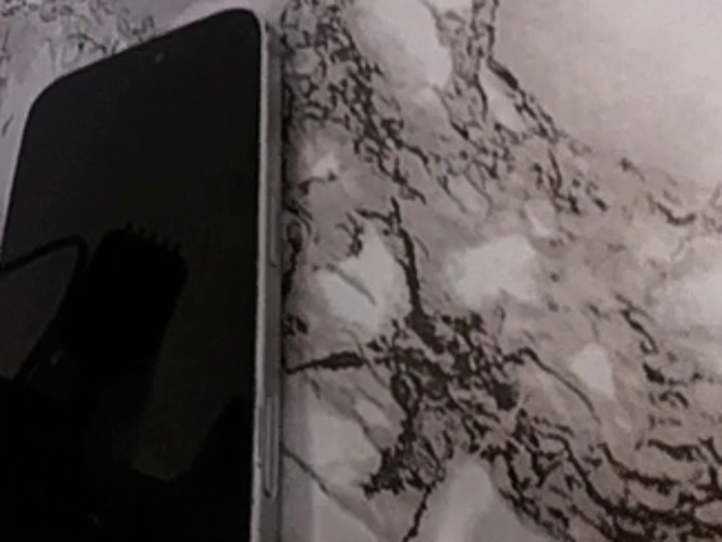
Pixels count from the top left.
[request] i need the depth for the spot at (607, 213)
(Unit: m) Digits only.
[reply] 0.111
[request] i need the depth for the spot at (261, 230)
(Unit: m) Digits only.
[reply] 0.136
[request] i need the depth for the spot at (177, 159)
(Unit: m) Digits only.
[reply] 0.150
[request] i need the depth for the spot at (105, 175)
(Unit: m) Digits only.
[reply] 0.158
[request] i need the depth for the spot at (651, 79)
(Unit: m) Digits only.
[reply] 0.113
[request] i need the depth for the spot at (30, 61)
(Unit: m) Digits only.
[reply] 0.241
